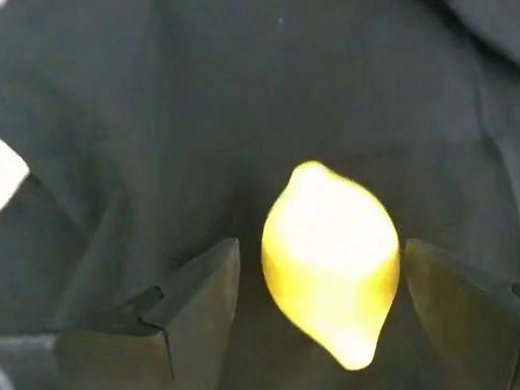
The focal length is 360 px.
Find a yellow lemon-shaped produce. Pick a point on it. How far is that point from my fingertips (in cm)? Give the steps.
Where the fingertips would meet: at (331, 255), depth ~ 10.9 cm
Yellow lemon-shaped produce: at (329, 239), depth ~ 10.4 cm
Ahead = object depth - fingertip depth = 10.4 - 10.9 = -0.5 cm
Right of the fingertips ~ -0.1 cm
Down from the fingertips ~ -0.5 cm
Total distance = sqrt(ahead**2 + right**2 + down**2) = sqrt((-0.5)**2 + (-0.1)**2 + (-0.5)**2) = 0.7 cm
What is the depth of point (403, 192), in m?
0.126
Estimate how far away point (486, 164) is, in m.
0.128
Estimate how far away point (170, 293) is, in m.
0.070
